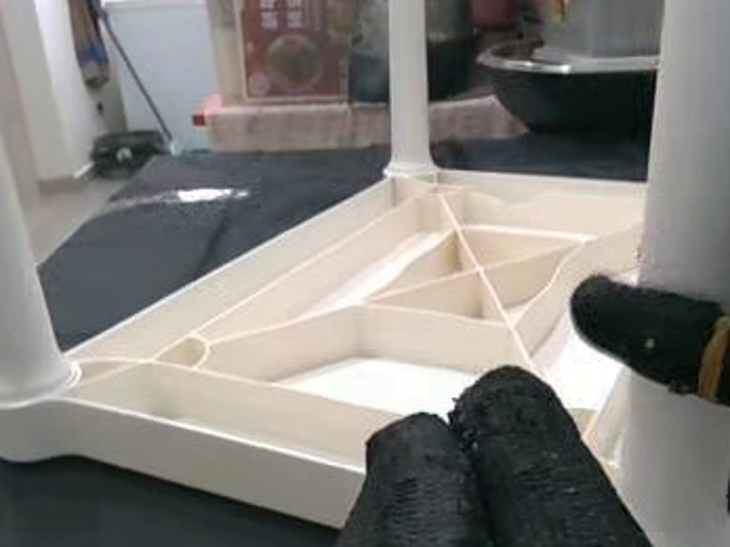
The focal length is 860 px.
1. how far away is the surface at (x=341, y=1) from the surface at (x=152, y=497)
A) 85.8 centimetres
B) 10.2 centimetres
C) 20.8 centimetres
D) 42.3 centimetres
A)
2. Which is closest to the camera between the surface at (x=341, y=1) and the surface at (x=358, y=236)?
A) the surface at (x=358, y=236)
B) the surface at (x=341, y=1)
A)
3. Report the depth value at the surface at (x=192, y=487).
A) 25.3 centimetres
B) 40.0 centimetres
B)
